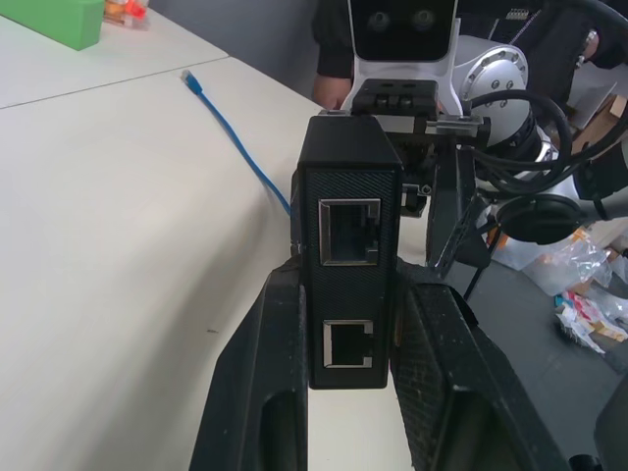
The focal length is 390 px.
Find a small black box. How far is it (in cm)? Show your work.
Pixel: (348, 236)
Edge pixels: (301, 251), (395, 251)
Size in the image = 395 - 301 = 94 px
Real size ≈ 2.0 cm
Distance = focal length * real size / size in the image = 390 * 2.0 / 94 = 8.3 cm
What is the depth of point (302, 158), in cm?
8.2
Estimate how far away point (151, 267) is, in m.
0.238
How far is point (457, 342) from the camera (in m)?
0.063
